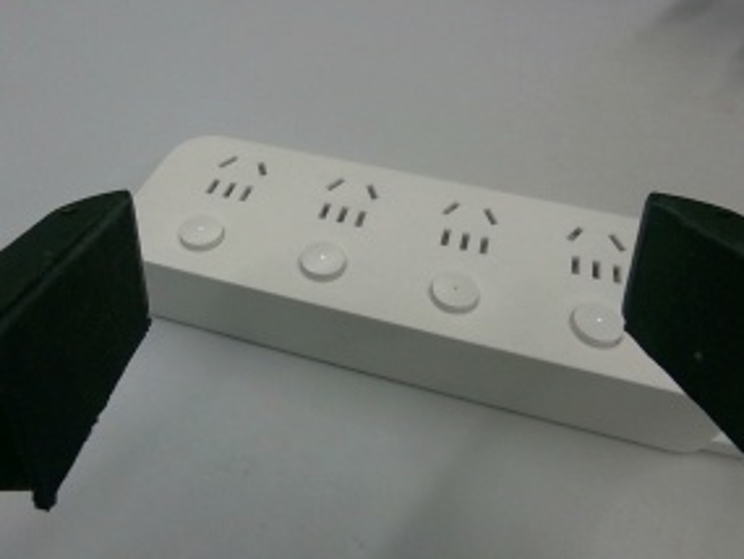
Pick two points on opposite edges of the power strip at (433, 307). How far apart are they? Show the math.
Physical size: about 7.2 cm
Endpoints: (415, 385), (462, 187)
Size in pixels = sqrt((462 - 415)^2 + (385 - 187)^2) = 204 px
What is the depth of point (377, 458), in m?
0.170
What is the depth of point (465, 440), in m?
0.174
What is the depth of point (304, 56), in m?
0.333
